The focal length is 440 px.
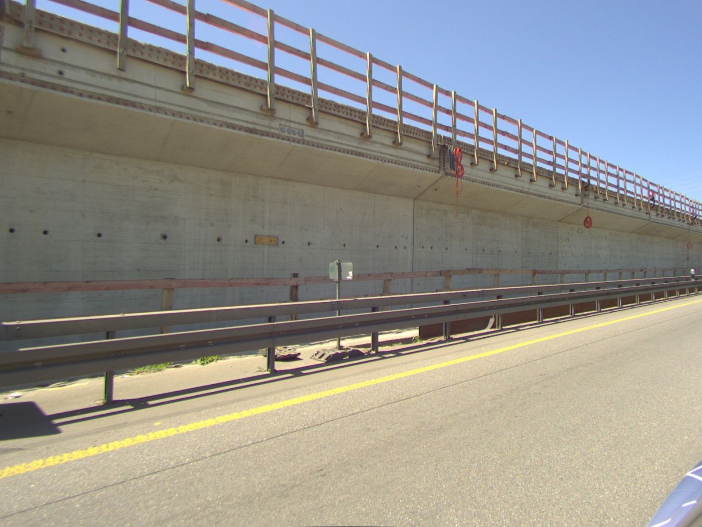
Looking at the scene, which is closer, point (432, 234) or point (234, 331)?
point (234, 331)

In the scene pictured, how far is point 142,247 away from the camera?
820cm

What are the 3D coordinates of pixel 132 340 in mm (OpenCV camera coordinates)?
(-4029, 1357, 8056)

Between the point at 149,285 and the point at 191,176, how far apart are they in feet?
9.62

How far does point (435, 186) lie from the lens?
12938mm

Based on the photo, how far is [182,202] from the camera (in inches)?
342

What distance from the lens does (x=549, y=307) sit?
12.8 metres

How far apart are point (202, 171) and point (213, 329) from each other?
10.3 feet

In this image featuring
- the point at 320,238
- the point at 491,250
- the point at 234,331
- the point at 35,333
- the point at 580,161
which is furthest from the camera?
the point at 580,161

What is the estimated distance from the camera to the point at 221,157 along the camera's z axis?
8.87 m

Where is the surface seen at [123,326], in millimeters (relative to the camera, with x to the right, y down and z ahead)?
(-2467, 650, 4738)

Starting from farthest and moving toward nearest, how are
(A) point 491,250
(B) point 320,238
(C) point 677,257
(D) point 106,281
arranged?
(C) point 677,257 > (A) point 491,250 > (B) point 320,238 > (D) point 106,281

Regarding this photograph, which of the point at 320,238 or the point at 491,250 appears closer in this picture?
the point at 320,238

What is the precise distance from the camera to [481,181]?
1383cm

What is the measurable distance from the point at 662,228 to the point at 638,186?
725 centimetres

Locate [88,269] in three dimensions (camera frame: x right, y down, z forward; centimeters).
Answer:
(-459, 10, 762)

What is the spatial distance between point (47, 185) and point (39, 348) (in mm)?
2583

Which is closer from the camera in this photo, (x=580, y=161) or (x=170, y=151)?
(x=170, y=151)

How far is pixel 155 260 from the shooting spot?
8.35m

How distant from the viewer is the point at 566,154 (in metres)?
17.5

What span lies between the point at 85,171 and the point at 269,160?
11.4 feet

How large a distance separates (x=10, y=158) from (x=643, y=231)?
104ft

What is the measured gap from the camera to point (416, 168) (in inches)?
463
